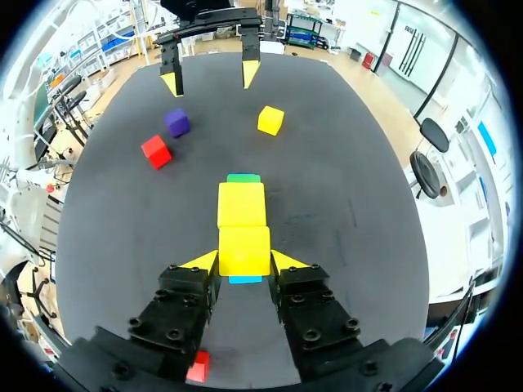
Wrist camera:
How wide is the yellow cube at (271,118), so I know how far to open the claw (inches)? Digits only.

1.3

